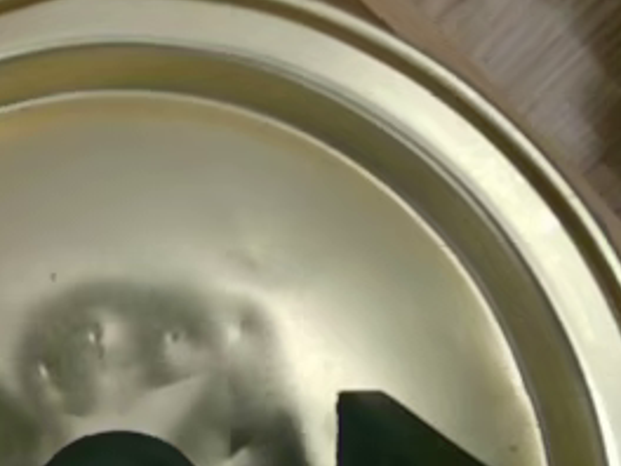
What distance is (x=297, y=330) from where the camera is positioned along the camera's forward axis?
140 mm

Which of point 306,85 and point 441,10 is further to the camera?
point 441,10

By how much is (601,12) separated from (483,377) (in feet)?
0.38

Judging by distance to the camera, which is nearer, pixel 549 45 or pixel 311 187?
pixel 311 187

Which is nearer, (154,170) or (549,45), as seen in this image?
(154,170)

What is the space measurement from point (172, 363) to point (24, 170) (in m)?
0.04

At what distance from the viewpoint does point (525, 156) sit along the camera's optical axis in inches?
5.86

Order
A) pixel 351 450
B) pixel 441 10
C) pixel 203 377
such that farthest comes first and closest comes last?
pixel 441 10 > pixel 203 377 > pixel 351 450

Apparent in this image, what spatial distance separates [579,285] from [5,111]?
0.309ft

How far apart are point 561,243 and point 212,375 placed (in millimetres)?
57

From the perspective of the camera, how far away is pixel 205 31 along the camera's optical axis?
0.473ft

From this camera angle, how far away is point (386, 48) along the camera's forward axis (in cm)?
14.7

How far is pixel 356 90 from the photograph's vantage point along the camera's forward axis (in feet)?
0.48

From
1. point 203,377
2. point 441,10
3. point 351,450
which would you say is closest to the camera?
point 351,450

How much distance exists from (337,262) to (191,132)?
0.102ft

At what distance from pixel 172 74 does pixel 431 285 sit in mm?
53

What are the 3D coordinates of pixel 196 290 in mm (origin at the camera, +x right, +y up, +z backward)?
(-18, -9, -139)

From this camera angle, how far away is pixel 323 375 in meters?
0.14

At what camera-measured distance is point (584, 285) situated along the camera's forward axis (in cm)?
14.8

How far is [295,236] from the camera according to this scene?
0.475ft

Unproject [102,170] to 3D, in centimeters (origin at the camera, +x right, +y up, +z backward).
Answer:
(-3.3, 1.0, -14.3)

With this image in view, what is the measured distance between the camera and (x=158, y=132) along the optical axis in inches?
5.75

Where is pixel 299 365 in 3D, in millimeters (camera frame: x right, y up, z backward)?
(-2, -20, -139)
